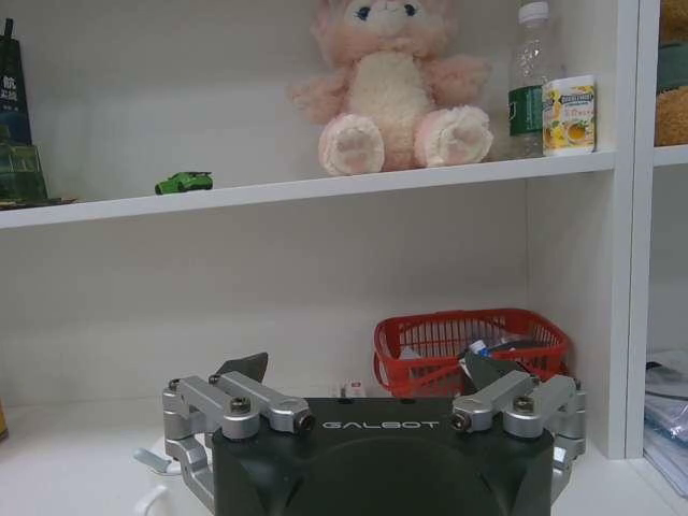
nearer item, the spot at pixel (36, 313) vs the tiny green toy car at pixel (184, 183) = The tiny green toy car at pixel (184, 183).
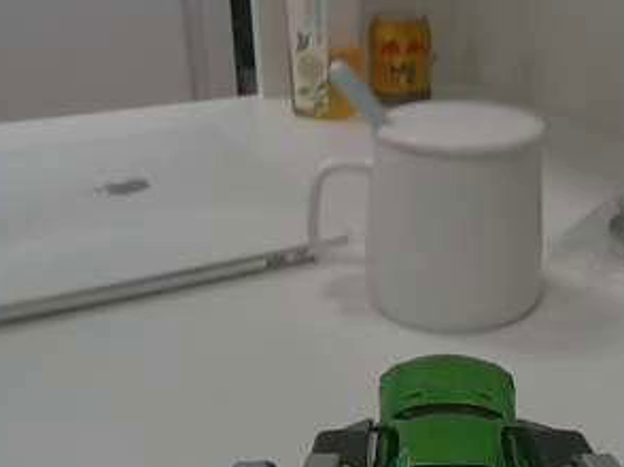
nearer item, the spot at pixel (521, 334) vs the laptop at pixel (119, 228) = The spot at pixel (521, 334).
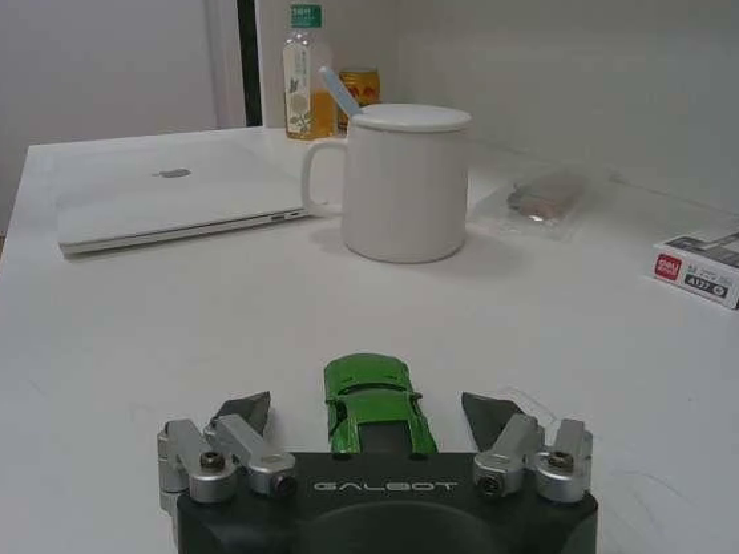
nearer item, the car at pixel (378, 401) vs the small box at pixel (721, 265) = The car.
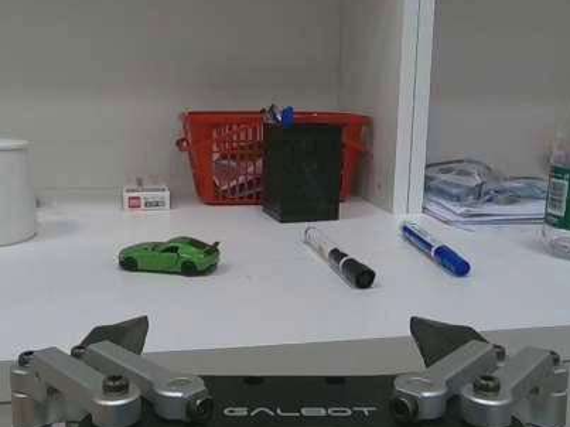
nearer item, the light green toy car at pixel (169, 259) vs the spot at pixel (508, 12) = The light green toy car at pixel (169, 259).
